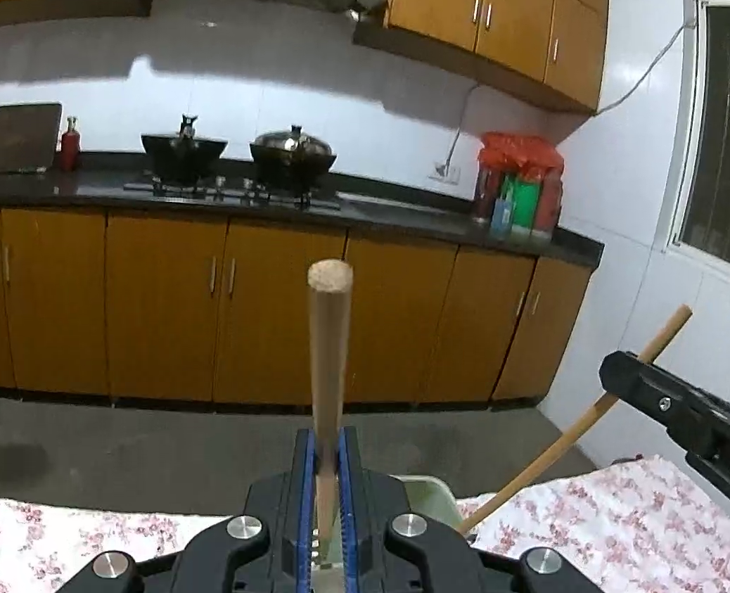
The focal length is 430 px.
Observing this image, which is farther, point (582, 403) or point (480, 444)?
point (582, 403)

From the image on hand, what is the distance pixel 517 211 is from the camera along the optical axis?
1978 millimetres

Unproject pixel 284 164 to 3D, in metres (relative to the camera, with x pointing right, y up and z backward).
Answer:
(-0.271, 0.461, -1.438)

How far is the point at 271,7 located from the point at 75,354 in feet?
5.183

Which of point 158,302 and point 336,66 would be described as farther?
point 336,66

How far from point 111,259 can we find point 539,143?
6.475ft

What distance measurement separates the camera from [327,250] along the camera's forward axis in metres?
1.388

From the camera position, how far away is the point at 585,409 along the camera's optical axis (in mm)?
1755

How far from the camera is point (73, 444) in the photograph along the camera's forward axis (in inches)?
43.85

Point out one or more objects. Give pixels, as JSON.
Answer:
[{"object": "wooden stick", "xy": [326, 368]}]

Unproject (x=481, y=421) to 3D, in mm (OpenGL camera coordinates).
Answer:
(527, -544, -1834)

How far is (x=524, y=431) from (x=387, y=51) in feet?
5.958

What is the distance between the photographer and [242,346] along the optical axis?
141.1 cm

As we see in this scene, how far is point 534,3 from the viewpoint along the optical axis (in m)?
1.480

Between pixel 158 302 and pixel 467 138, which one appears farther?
pixel 467 138

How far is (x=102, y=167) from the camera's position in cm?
150.9

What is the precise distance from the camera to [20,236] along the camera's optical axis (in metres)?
1.024

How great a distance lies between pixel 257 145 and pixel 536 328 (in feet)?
4.460
